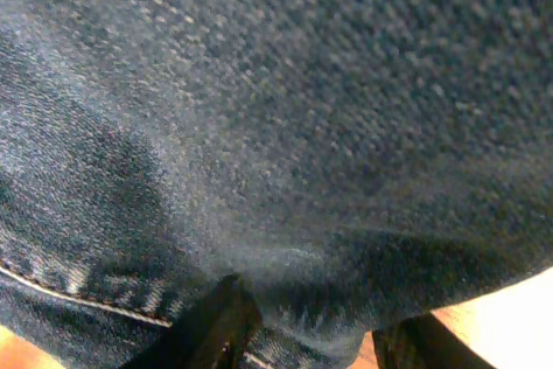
1. What depth does the camera see the black garment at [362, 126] at?
~72 millimetres
2. Tell me which way, left or right, the TCP should go for the black garment.
Right
